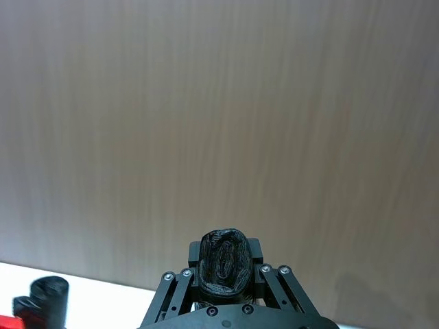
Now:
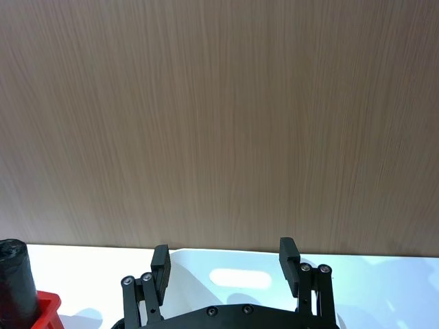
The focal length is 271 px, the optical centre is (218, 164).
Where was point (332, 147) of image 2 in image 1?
[346, 229]
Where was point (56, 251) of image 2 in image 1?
hidden
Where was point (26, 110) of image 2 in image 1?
[77, 148]
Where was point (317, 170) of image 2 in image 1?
[330, 246]
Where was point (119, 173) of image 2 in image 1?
[148, 218]
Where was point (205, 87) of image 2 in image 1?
[246, 160]
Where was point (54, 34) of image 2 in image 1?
[123, 93]
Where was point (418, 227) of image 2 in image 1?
[413, 312]
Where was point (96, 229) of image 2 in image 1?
[110, 265]
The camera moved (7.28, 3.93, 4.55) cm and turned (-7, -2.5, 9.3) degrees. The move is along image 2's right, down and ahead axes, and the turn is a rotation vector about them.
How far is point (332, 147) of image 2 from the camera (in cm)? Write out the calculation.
In image 1: (346, 229)
Lens distortion: small
Without the rotation = (346, 229) rotated by (7, 2.5, -9.3) degrees = (365, 174)
Parallax in x = 365 - 332 = 33 px
Pixels from centre = 365 - 218 = 147 px
Depth = (focal length * move right - pixels from centre * move ahead) / parallax = (271 * 7.28 - 147 * 4.55) / 33 = (1972.88 - 668.85) / 33 = 1304.03 / 33 = 39.5 cm
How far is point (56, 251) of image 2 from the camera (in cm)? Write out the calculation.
In image 1: hidden, so can't triangulate
Estimated depth: about 52.4 cm
